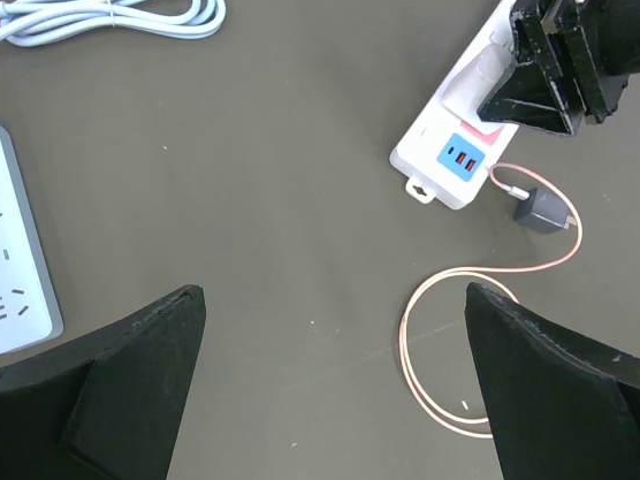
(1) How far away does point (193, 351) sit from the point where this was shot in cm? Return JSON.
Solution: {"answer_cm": 14.0}
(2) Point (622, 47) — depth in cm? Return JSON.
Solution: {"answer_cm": 24.2}
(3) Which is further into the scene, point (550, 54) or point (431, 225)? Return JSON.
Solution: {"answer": "point (431, 225)"}
